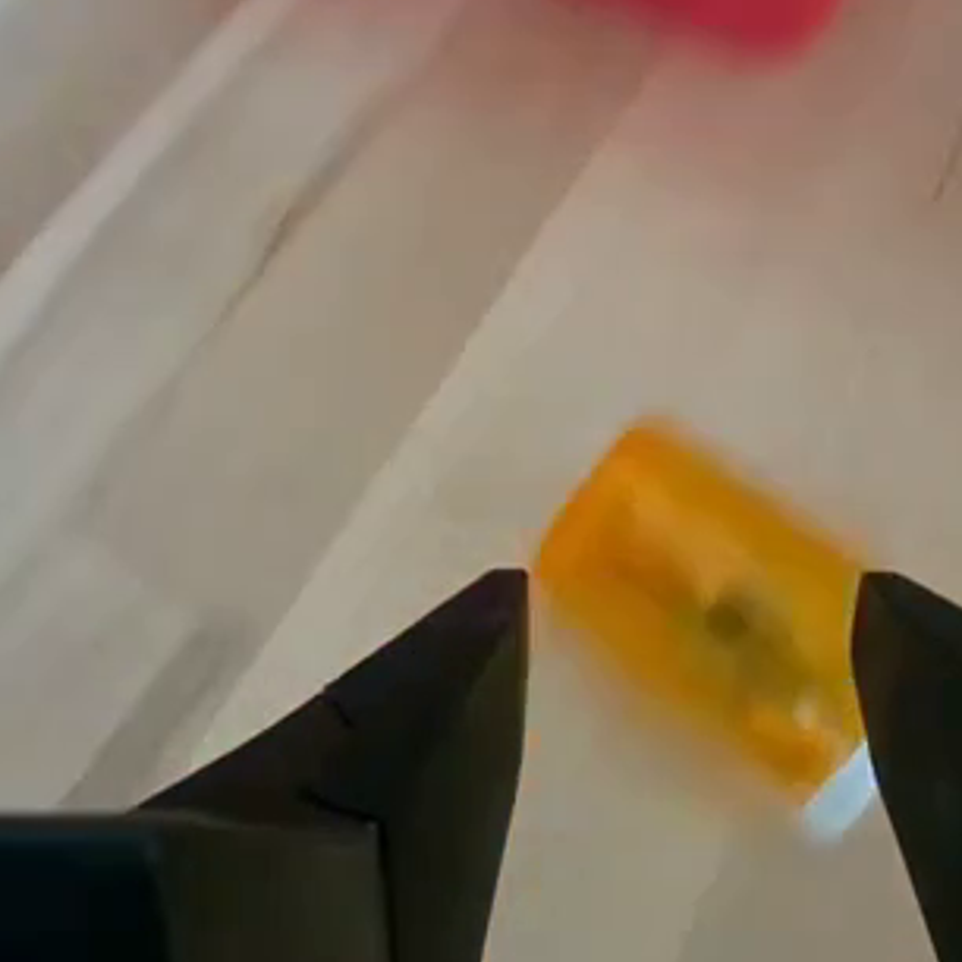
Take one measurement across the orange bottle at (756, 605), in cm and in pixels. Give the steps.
Real span ≈ 4.2 cm
Edge pixels: (672, 705), (819, 532)
Span in pixels = sqrt((819 - 672)^2 + (705 - 532)^2) = 227 px
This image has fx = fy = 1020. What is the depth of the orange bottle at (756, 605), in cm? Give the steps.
Depth = focal length * real span / span in pixels = 1020 * 4.2 / 227 = 18.9 cm
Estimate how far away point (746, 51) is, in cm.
25.0
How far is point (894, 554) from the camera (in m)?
0.210
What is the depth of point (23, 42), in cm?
23.7
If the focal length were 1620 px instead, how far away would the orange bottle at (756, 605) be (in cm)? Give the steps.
Depth = focal length * real span / span in pixels = 1620 * 4.2 / 227 = 30.0 cm
